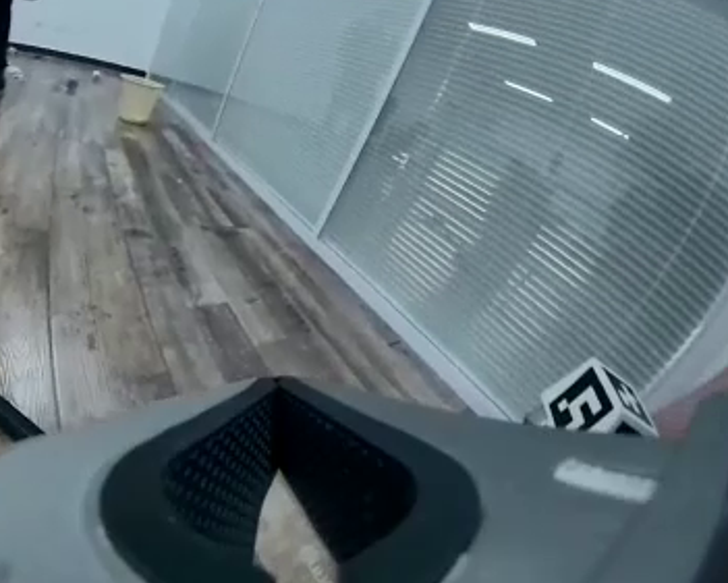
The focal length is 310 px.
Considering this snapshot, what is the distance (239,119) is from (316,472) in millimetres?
1780

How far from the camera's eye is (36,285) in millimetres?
404

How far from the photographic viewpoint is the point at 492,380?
920mm

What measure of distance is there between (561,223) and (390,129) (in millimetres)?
585

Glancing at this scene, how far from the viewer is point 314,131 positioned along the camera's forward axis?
1149 millimetres

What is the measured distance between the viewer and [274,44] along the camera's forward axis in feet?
3.97

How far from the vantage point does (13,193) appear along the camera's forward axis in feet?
1.57

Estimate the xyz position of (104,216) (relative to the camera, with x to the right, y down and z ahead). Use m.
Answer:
(-0.705, -0.185, 0.658)

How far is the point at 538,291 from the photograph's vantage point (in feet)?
2.71

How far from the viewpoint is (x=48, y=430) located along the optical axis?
29.3 cm

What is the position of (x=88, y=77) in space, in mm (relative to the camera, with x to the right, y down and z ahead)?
(-2228, -1756, 1565)

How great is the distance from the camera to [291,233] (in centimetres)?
120.1

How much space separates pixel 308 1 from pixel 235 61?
0.63m

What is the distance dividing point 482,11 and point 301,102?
30.52 inches

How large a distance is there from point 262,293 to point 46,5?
3.81 m

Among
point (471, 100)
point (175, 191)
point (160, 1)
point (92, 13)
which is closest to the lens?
point (471, 100)

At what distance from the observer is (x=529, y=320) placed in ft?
2.78

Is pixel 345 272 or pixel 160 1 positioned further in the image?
pixel 160 1

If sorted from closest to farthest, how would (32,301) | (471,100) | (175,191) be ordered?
(32,301), (471,100), (175,191)

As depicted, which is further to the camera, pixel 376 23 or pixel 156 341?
pixel 376 23

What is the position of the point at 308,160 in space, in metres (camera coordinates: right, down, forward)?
(-0.210, -0.526, 1.189)

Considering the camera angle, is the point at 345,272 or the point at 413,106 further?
the point at 345,272

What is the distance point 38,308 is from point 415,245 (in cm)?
98.4
